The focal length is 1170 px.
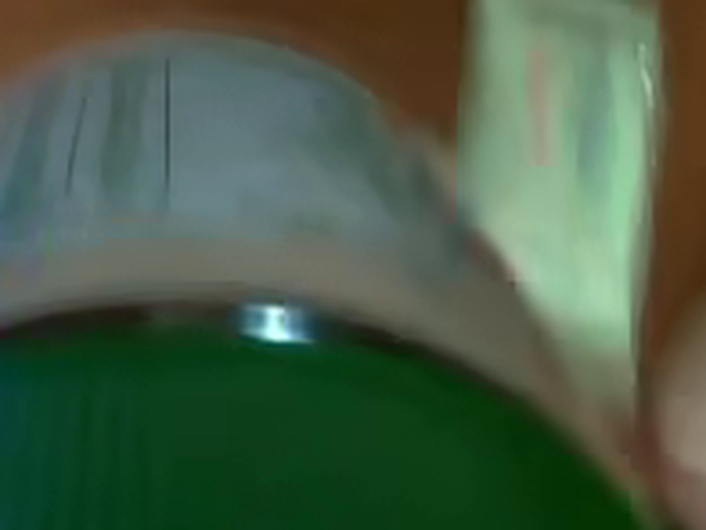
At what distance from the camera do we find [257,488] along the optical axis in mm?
63

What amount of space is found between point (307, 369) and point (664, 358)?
0.460 metres

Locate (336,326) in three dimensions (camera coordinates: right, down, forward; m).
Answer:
(-0.001, 0.004, 0.076)

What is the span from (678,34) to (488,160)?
0.114 metres

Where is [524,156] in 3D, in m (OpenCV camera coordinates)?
(0.064, -0.042, 0.466)

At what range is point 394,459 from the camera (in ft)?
0.224

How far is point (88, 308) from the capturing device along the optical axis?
7.3cm

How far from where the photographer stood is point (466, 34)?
479 mm

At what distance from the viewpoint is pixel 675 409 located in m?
0.511

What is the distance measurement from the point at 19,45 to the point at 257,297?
0.362 m

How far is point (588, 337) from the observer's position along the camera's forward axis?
1.548 feet

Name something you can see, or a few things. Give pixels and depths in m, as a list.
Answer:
- green-capped container (207,506): 0.061 m
- pale green pack (567,124): 0.474 m

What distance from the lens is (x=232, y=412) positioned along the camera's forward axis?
0.219 ft

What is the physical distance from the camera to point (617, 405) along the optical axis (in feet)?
1.596
